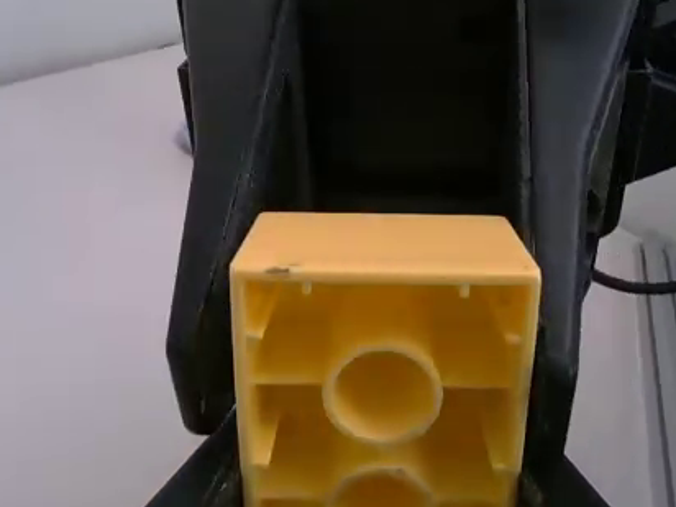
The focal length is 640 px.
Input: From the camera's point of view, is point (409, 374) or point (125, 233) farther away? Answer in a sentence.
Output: Looking at point (125, 233) and point (409, 374), the one further back is point (125, 233).
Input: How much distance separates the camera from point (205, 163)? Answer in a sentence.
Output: From the viewpoint of this photo, point (205, 163) is 9.2 cm away.
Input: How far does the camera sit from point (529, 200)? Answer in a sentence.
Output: In this image, the depth of point (529, 200) is roughly 8.3 cm.
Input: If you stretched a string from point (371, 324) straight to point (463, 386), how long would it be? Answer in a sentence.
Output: distance from point (371, 324) to point (463, 386) is roughly 1.2 cm
